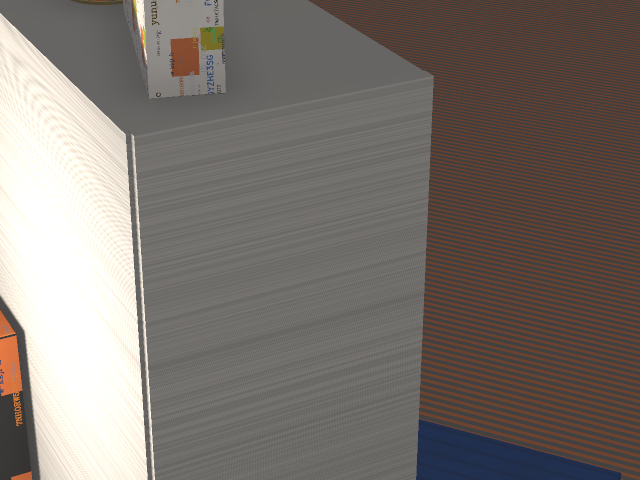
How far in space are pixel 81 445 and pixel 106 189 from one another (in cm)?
31.4

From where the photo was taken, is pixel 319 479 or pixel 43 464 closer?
pixel 319 479

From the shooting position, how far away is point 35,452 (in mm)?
1413

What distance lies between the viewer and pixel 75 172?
1078 millimetres

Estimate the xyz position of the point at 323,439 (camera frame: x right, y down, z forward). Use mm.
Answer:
(3, 159, 1149)

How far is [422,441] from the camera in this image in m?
1.630

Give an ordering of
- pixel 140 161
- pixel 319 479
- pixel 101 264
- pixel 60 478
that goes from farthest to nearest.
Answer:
pixel 60 478
pixel 319 479
pixel 101 264
pixel 140 161

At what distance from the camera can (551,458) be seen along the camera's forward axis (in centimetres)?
160.3

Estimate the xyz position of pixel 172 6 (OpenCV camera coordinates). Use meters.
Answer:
(-0.100, -0.158, 0.981)

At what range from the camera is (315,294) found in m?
1.082

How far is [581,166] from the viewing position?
13.238 ft

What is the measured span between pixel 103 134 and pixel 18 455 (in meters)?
0.502

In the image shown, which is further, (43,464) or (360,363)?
(43,464)

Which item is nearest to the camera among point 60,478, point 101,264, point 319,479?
point 101,264

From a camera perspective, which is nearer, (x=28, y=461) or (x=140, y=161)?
(x=140, y=161)

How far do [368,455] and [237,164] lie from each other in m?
0.306

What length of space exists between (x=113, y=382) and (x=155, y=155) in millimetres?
227

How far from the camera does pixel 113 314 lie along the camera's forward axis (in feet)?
3.516

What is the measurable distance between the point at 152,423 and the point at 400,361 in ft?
0.697

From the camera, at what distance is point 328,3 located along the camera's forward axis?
527.1cm

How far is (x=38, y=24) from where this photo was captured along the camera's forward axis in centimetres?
114.5

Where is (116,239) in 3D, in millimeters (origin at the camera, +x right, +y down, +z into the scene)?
(-144, 0, 1024)

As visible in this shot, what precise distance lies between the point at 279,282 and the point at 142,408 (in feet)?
0.447
